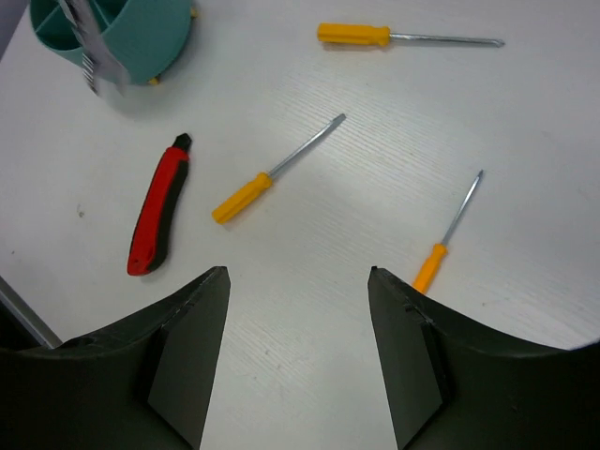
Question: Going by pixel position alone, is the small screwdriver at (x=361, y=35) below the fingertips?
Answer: No.

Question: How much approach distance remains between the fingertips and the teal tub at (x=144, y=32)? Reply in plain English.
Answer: Along the gripper's pointing direction, the teal tub at (x=144, y=32) lies ahead of the fingertips by 29.3 cm.

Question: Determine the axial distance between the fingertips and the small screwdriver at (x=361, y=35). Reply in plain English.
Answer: In the pointing direction, the distance still to close between the jaws and the small screwdriver at (x=361, y=35) is 26.4 cm.

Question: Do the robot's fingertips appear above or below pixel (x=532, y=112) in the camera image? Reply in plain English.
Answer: In the camera image, the robot's fingertips are below pixel (x=532, y=112).

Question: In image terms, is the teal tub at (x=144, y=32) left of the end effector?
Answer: Yes

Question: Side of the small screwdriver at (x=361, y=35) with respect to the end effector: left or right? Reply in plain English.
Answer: To reach the small screwdriver at (x=361, y=35), the hand has to go right.

